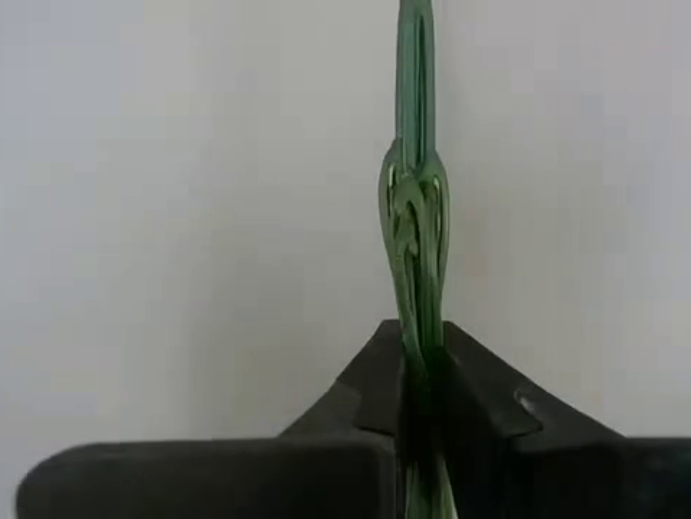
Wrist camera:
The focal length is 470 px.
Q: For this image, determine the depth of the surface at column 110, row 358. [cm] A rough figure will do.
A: 15 cm
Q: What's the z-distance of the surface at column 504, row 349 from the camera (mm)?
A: 150 mm
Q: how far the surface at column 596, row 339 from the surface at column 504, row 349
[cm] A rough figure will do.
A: 3 cm
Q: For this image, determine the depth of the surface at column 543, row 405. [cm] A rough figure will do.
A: 6 cm
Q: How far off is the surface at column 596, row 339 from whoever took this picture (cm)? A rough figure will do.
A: 15 cm
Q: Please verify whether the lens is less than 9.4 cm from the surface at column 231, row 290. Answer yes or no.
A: no
